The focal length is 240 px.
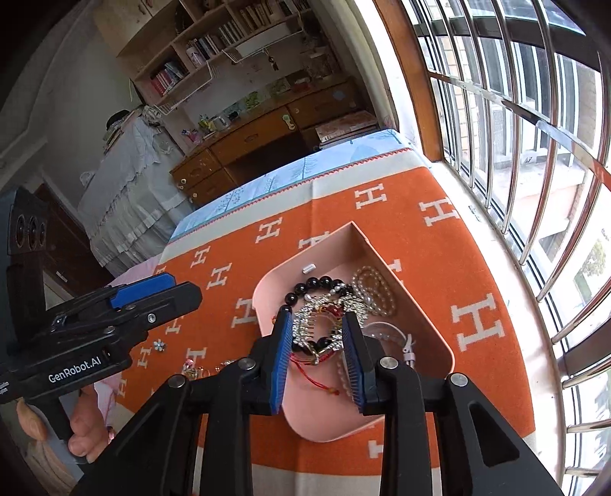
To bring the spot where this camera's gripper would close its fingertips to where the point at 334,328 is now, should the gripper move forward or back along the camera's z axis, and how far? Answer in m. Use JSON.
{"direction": "forward", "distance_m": 0.094}

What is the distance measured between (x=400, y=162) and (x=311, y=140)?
0.874 meters

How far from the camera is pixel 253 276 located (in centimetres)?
32.9

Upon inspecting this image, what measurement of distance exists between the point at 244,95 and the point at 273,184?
143.3 centimetres

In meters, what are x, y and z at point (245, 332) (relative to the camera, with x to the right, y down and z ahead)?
(-0.088, 0.087, 0.274)

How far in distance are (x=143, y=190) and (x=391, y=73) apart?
1.650 metres

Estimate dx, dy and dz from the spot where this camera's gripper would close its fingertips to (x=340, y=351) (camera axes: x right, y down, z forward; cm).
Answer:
(2.2, 4.9, 8.3)

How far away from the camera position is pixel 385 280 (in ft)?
0.768

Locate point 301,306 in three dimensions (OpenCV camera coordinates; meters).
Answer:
(-0.017, 0.050, 0.265)

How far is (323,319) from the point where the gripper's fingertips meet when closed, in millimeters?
111

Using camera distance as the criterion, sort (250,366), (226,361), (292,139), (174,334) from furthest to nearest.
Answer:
1. (292,139)
2. (174,334)
3. (226,361)
4. (250,366)

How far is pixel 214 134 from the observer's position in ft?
4.245

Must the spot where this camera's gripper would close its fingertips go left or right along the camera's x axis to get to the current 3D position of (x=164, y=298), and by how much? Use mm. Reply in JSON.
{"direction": "left", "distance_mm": 99}

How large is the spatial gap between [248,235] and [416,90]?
2.731ft

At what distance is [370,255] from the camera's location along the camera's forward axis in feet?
0.823

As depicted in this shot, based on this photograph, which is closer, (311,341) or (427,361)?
(427,361)

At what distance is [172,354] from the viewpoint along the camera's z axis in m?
0.306

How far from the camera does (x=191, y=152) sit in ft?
4.291

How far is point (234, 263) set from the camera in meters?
0.370

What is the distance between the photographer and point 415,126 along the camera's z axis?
670mm

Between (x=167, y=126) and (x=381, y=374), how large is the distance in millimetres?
1927

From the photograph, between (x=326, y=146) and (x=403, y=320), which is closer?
(x=403, y=320)

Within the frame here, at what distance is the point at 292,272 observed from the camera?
0.855 feet

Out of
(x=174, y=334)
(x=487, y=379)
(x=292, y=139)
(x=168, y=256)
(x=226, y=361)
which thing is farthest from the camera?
(x=292, y=139)

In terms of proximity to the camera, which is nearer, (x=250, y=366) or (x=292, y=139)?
(x=250, y=366)

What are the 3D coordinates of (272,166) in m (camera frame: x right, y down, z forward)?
(-0.264, -0.580, 1.307)

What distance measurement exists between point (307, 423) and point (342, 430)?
31 millimetres
